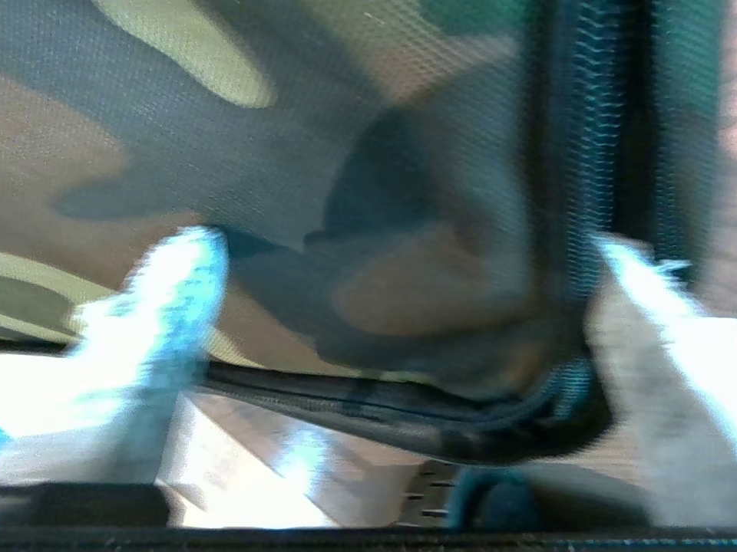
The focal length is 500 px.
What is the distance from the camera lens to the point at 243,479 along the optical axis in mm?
834

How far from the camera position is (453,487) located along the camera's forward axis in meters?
0.40

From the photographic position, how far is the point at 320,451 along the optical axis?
62.0 centimetres

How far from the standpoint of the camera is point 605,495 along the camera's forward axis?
16.87 inches

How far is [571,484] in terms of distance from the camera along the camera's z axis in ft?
1.43

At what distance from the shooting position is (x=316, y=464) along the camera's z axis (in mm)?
661

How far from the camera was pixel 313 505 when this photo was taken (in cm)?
78.4

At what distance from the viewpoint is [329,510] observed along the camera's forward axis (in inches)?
30.09

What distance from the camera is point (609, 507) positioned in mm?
438
